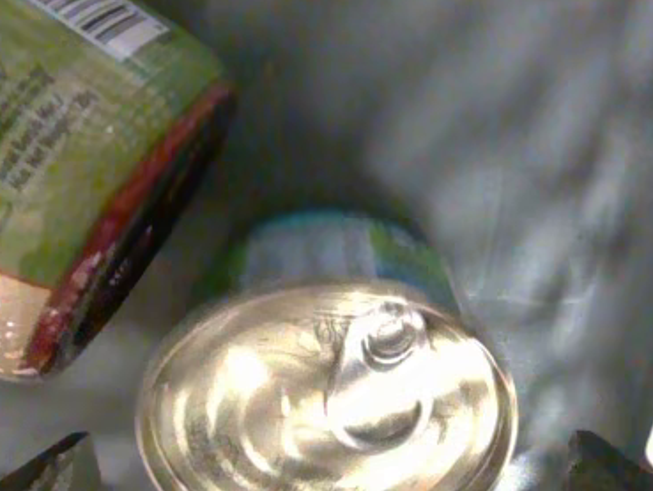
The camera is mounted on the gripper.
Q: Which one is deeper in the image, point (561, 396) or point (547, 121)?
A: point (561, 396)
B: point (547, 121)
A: A: point (561, 396)
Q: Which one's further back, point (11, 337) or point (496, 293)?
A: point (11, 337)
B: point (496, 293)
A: B: point (496, 293)
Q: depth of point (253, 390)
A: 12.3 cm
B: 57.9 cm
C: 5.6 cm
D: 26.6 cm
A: A: 12.3 cm
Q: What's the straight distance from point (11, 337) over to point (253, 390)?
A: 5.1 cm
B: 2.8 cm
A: A: 5.1 cm
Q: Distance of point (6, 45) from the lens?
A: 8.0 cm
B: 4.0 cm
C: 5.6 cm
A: A: 8.0 cm
